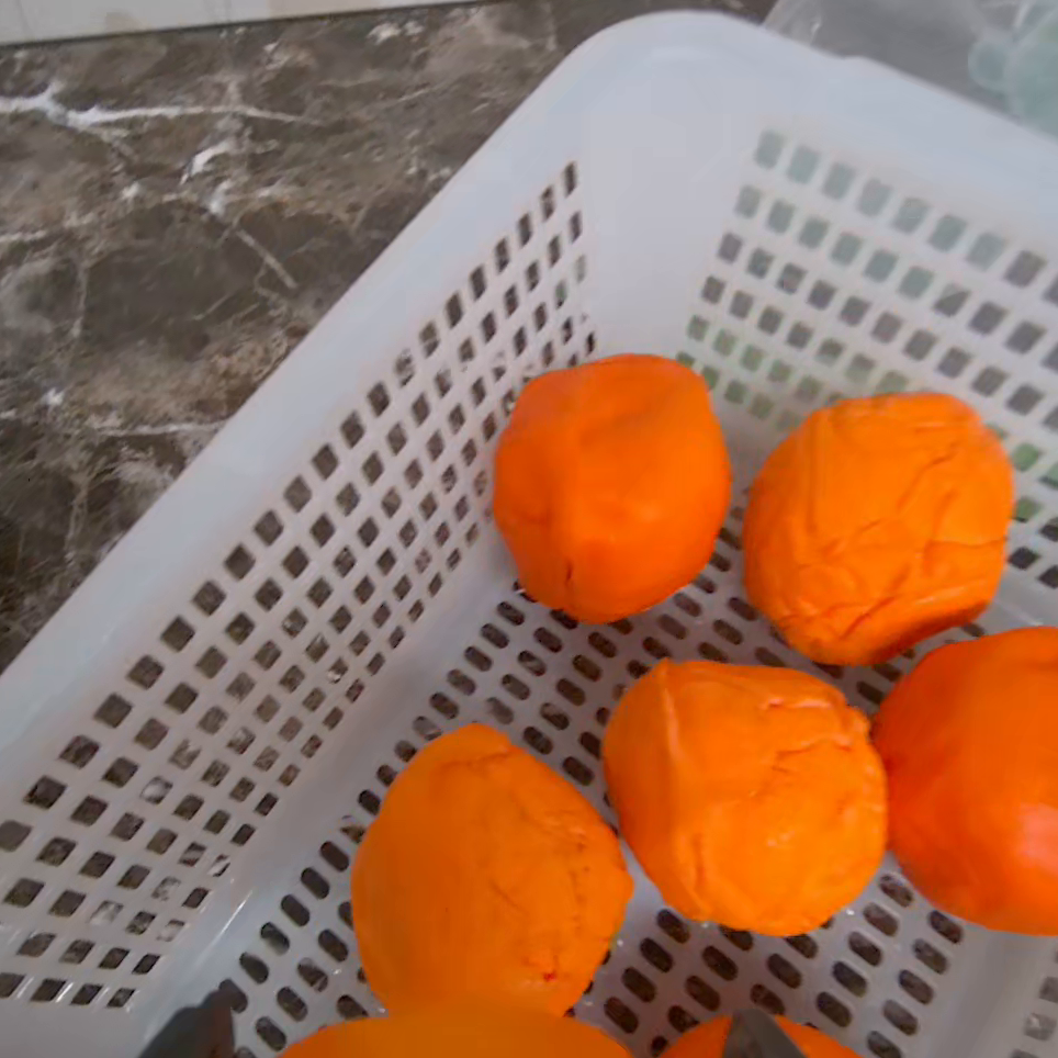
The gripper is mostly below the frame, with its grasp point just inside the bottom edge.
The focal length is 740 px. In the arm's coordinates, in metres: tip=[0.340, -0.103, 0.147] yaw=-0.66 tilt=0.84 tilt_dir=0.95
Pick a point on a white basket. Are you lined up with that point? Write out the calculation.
White basket: at (60, 655)
Where the gripper would land if it went straight down: (484, 1000)
Error right in the picture ≈ -0.086 m
Error up in the picture ≈ 0.064 m
Picture right, in the arm's axes = (cos(yaw), sin(yaw)) = (cos(-0.66), sin(-0.66)) = (0.790, -0.613)
Picture up, in the arm's axes = (-sin(yaw), cos(yaw)) = (0.613, 0.790)
Move = error right * picture right + error up * picture up = -0.086 * (0.790, -0.613) + 0.064 * (0.613, 0.790) = (-0.029, 0.103) m
Goal = tip + move = (0.340, -0.103) + (-0.029, 0.103) = (0.311, 0.000) m
Length of the move = sqrt((-0.029)^2 + 0.103^2) = 0.107 m
Lined up (within 0.02 m)? 0.107 >= 0.02, so no
